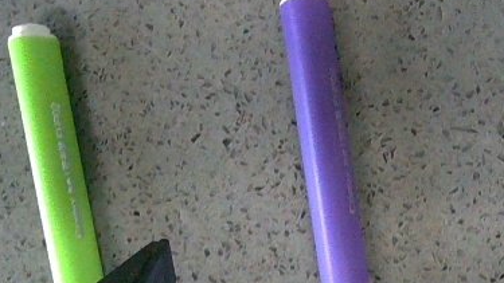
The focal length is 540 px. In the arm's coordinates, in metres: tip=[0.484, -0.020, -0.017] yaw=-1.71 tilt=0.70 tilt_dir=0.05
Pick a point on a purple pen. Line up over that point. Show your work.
Purple pen: pixel (304, 10)
Going straight down, the gripper lands at: (391, 254)
Gap right in the picture: about -0.027 m
Gap up in the picture: about 0.074 m
Picture right, in the arm's axes = (cos(yaw), sin(yaw)) = (cos(-1.71), sin(-1.71)) = (-0.139, -0.990)
Picture up, in the arm's axes = (-sin(yaw), cos(yaw)) = (0.990, -0.139)
Move = gap right * picture right + gap up * picture up = -0.027 * (-0.139, -0.990) + 0.074 * (0.990, -0.139) = (0.077, 0.016) m
Target = tip + move = (0.484, -0.020) + (0.077, 0.016) = (0.561, -0.004) m
Distance to move = sqrt(0.077^2 + 0.016^2) = 0.079 m
Lined up before the move (within 0.02 m)? 0.079 >= 0.02, so no
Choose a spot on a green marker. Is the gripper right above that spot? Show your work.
Green marker: pixel (35, 52)
Going straight down, the gripper lands at: (391, 254)
Gap right in the picture: about -0.116 m
Gap up in the picture: about 0.063 m
Picture right, in the arm's axes = (cos(yaw), sin(yaw)) = (cos(-1.71), sin(-1.71)) = (-0.139, -0.990)
Picture up, in the arm's axes = (-sin(yaw), cos(yaw)) = (0.990, -0.139)
Move = gap right * picture right + gap up * picture up = -0.116 * (-0.139, -0.990) + 0.063 * (0.990, -0.139) = (0.078, 0.106) m
Target = tip + move = (0.484, -0.020) + (0.078, 0.106) = (0.562, 0.086) m
Distance to move = sqrt(0.078^2 + 0.106^2) = 0.132 m
Lined up (within 0.02 m)? 0.132 >= 0.02, so no
